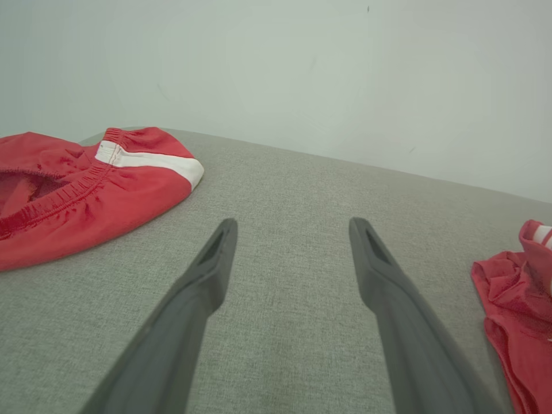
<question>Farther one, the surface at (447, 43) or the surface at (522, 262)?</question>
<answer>the surface at (447, 43)</answer>
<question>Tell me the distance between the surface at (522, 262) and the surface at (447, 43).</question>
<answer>around 19.0 inches</answer>
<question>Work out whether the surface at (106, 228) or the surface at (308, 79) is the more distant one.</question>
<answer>the surface at (308, 79)</answer>
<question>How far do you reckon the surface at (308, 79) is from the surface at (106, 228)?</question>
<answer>around 19.6 inches</answer>
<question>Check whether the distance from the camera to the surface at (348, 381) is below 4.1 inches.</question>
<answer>no</answer>
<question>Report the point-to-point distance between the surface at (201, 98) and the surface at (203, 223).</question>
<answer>around 17.8 inches</answer>
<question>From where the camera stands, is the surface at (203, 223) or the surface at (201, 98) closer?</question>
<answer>the surface at (203, 223)</answer>
